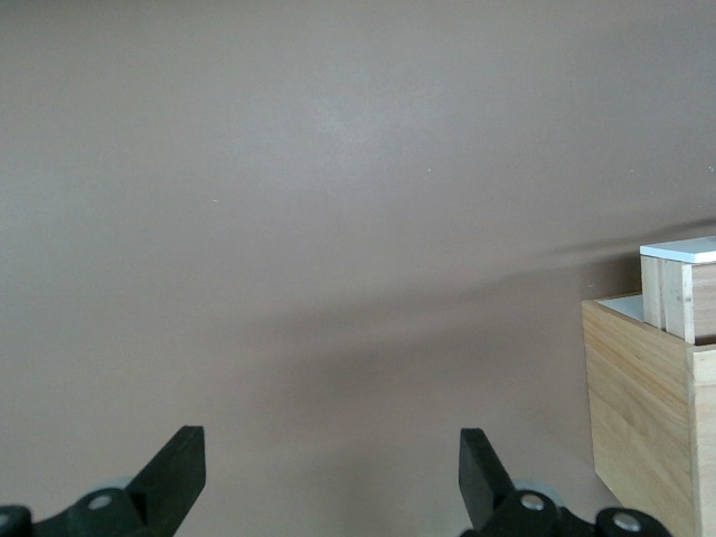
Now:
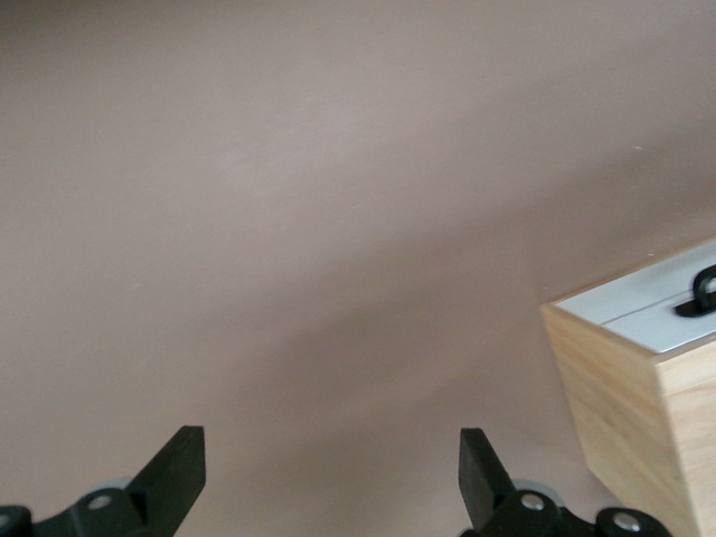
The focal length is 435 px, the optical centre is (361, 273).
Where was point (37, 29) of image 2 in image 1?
out of view
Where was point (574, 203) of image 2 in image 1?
[636, 209]
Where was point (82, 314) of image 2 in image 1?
[164, 213]
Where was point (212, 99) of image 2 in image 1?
[322, 43]
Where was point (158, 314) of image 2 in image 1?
[229, 228]
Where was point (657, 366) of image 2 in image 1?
[693, 355]
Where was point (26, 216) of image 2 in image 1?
[139, 115]
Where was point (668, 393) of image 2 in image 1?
[698, 383]
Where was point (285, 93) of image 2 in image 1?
[389, 51]
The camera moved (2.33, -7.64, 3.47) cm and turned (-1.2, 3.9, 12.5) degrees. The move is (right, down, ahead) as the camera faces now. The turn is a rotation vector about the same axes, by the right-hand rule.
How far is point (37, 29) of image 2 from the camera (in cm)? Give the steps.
In image 1: out of view, so can't triangulate
Depth by eye ≈ 45.2 cm
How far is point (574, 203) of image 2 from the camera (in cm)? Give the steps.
In image 1: (636, 209)
Lens distortion: small
Without the rotation = (636, 209) rotated by (1.2, -3.9, -12.5) degrees = (577, 149)
Parallax in y = 149 − 203 = -54 px
Pixels from centre = 149 − 273 = -124 px
Depth = (focal length × move down − pixels from centre × move ahead) ÷ parallax = (435 × (-7.64) − (-124) × 3.47) ÷ (-54) = (-3323.4 − (-430.28)) ÷ (-54) = -2893.12 ÷ (-54) = 53.6 cm
